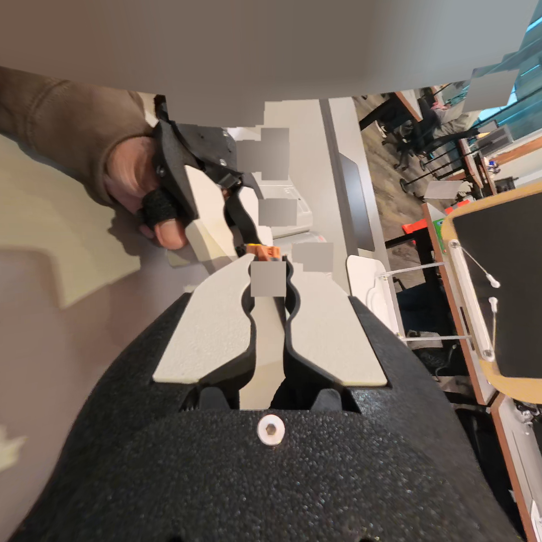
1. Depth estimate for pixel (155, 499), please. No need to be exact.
approx. 4 centimeters
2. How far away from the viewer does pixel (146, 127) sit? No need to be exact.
approx. 18 centimeters
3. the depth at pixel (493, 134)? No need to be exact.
approx. 281 centimeters
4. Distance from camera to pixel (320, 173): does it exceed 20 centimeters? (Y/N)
Y
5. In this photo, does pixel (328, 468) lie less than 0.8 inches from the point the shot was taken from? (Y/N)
N
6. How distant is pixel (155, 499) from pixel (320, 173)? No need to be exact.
approx. 54 centimeters
